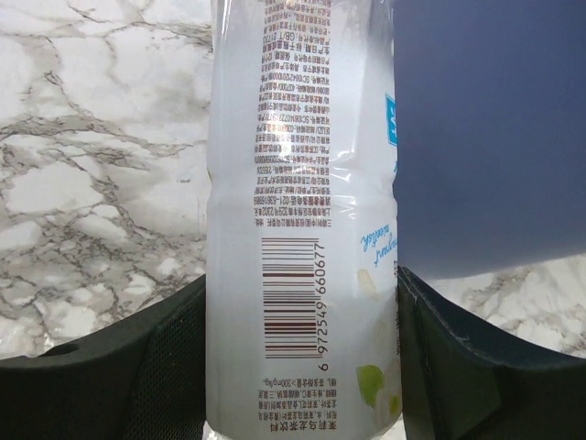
**Determine the length of the barcode. Write numbers in words.**
three centimetres

**Could you estimate how far the barcode is from the camera? Write numbers in words.**
ten centimetres

**depth of the bottle
Write numbers in words.**
ten centimetres

